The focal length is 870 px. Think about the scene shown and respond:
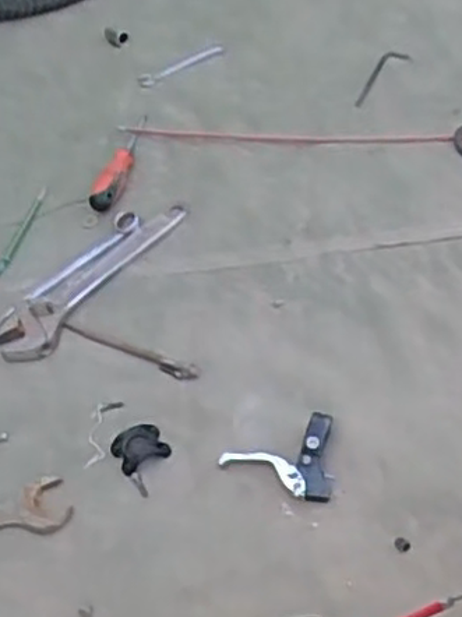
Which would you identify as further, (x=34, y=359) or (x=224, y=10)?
(x=224, y=10)

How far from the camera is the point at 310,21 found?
1313 mm

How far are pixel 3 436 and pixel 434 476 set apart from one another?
42.3 cm

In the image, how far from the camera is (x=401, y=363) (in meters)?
0.882

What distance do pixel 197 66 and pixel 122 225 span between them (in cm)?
34.4

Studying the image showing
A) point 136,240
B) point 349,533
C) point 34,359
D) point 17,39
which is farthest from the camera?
point 17,39

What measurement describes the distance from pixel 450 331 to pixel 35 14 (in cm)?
91.6

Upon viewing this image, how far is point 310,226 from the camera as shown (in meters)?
1.029

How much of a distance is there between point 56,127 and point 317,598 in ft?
2.599

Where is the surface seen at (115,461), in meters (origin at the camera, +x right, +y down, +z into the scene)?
(-0.111, 0.147, 0.824)

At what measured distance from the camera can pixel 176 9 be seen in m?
1.400

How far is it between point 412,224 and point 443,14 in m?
0.403

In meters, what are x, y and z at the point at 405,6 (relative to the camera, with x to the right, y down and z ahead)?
(0.244, -0.421, 1.294)

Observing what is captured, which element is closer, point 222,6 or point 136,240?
point 136,240

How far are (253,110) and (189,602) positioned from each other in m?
0.752

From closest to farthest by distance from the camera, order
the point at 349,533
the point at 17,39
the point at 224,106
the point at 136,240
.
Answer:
the point at 349,533 < the point at 136,240 < the point at 224,106 < the point at 17,39

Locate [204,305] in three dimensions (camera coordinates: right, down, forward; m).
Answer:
(-0.030, -0.003, 0.971)

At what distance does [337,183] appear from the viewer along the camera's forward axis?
3.496 feet

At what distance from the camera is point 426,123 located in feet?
3.699

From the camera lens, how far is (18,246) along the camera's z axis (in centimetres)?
105.9

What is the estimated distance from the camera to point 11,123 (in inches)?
49.25

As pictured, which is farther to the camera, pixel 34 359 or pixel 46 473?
pixel 34 359

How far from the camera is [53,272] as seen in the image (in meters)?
1.035
